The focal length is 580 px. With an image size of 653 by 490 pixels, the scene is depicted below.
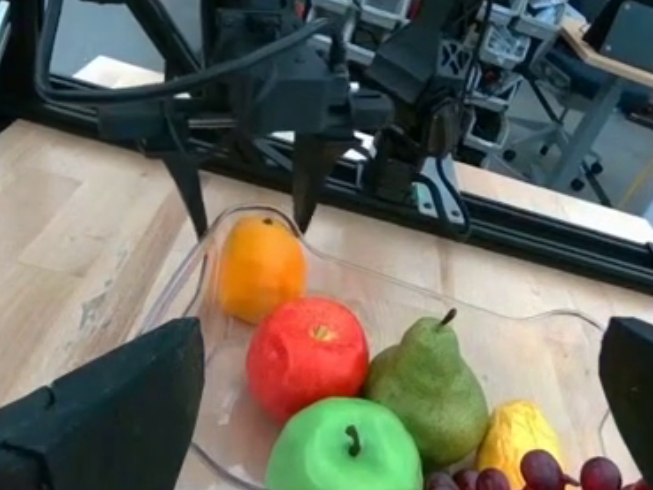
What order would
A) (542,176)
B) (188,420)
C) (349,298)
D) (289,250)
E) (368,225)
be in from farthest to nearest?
(542,176) → (368,225) → (349,298) → (289,250) → (188,420)

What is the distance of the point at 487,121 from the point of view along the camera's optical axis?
7.205 feet

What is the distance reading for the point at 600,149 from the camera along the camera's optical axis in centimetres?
324.5

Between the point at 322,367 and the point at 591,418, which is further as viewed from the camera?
the point at 591,418

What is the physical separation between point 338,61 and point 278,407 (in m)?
0.20

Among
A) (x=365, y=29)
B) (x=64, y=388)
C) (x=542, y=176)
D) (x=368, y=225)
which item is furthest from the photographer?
(x=542, y=176)

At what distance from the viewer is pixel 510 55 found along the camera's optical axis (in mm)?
1962

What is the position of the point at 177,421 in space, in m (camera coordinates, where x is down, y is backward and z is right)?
(0.029, -0.094, -0.024)

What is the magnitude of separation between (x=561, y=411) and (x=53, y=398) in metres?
0.43

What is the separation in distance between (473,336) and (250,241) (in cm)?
20.6

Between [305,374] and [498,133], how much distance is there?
2.06 metres

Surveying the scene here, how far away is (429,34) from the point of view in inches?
18.91

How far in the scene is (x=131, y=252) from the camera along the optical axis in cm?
44.1

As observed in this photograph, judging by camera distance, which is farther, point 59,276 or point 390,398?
point 59,276

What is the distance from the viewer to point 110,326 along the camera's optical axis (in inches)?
15.01

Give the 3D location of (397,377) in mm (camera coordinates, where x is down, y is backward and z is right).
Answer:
(74, -321, 40)

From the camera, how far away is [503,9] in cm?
186.4

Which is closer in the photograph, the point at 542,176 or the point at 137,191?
the point at 137,191

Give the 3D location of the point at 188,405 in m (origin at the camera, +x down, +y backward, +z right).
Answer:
(0.027, -0.098, -0.023)

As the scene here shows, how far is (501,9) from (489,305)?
1.65m

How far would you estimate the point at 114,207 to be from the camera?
474mm

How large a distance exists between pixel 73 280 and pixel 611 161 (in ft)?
10.80

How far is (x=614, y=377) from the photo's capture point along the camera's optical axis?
9.9 cm
